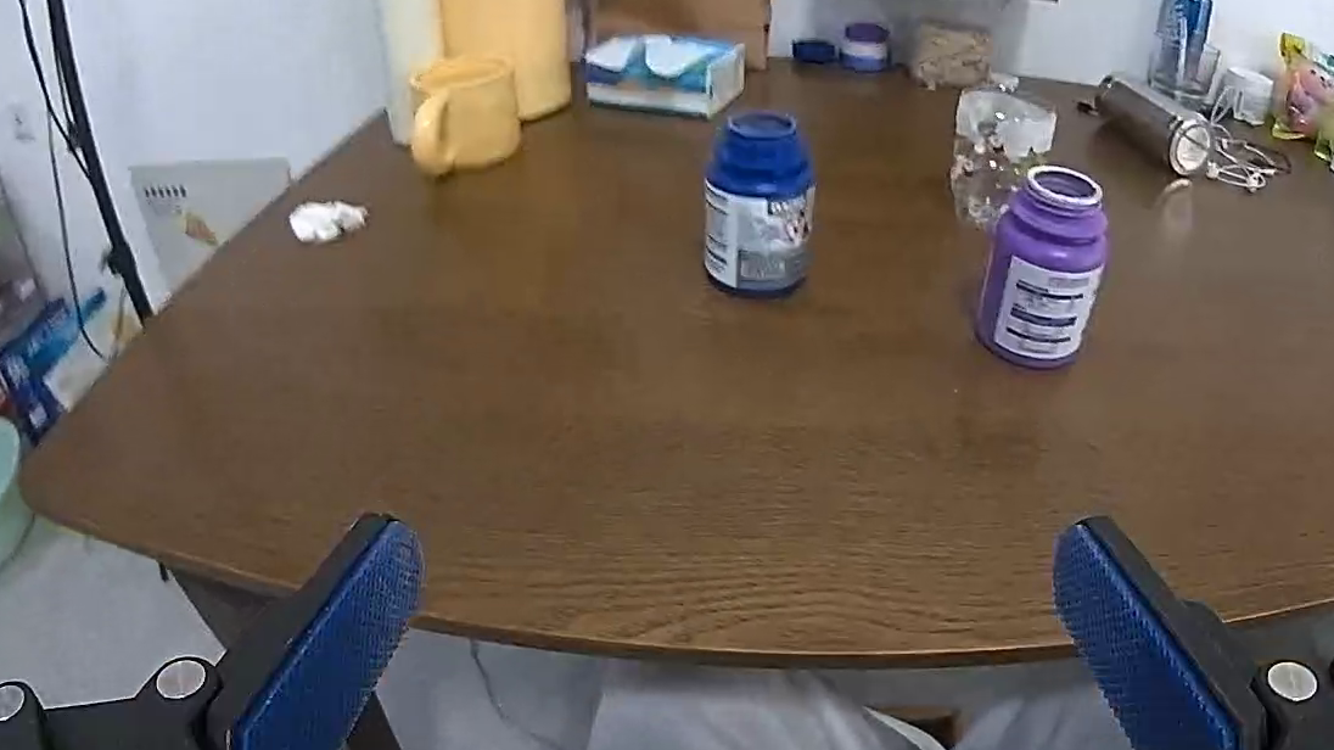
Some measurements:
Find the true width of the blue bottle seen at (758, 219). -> The estimated width of the blue bottle seen at (758, 219) is 61 mm.
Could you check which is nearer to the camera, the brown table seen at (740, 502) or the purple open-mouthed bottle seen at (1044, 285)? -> Of the brown table seen at (740, 502) and the purple open-mouthed bottle seen at (1044, 285), the lower depth value goes to the brown table.
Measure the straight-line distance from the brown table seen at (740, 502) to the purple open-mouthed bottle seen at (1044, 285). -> The Euclidean distance from the brown table seen at (740, 502) to the purple open-mouthed bottle seen at (1044, 285) measures 186 mm.
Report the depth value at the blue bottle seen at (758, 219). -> The photo places the blue bottle seen at (758, 219) at a depth of 408 mm.
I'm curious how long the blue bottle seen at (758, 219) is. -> Along its longest axis, the blue bottle seen at (758, 219) measures 106 mm.
